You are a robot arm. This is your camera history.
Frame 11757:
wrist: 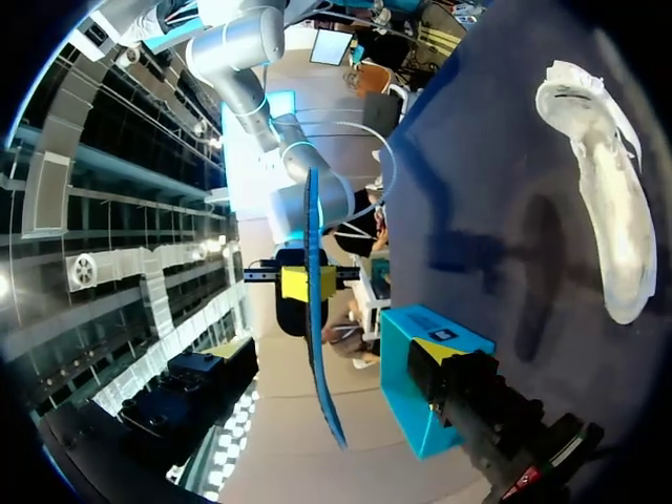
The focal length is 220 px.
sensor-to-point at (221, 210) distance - 629 centimetres
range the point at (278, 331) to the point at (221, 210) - 528 centimetres
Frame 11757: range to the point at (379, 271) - 203 centimetres
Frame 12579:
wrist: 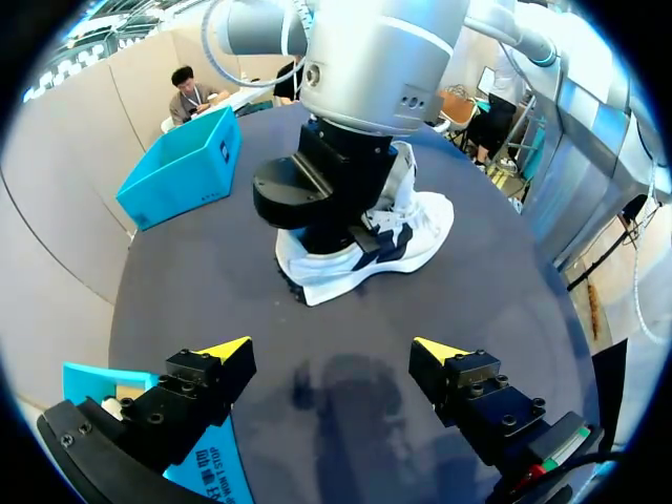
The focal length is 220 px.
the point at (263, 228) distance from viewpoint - 40 centimetres
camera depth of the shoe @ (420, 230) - 28 centimetres
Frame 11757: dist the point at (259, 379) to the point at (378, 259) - 188 centimetres
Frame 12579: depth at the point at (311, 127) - 17 centimetres
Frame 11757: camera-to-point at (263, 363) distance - 232 centimetres
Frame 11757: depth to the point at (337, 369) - 231 centimetres
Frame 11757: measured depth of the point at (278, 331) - 257 centimetres
